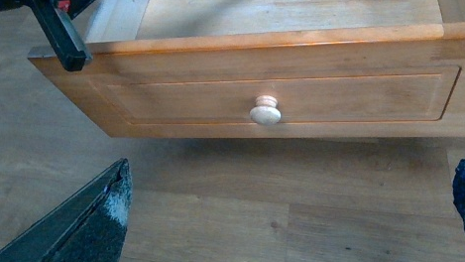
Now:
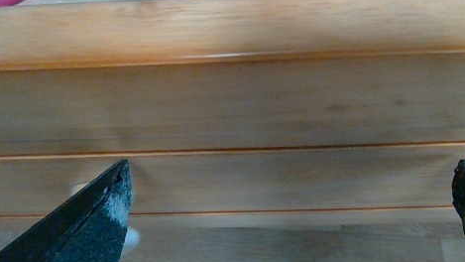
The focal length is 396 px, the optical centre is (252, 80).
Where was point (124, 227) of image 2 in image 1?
on the gripper
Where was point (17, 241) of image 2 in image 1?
on the gripper
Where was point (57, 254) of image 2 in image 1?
on the gripper
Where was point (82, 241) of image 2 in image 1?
on the gripper
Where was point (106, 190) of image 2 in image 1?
on the gripper
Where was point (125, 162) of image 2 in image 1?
on the gripper
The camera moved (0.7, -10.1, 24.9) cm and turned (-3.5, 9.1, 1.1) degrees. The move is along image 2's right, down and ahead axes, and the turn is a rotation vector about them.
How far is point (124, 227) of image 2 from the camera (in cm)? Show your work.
Match in image 1: it moves with the camera, so can't triangulate
Depth ≈ 9.2 cm
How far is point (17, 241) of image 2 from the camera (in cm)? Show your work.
Match in image 1: it moves with the camera, so can't triangulate
Depth ≈ 7.1 cm
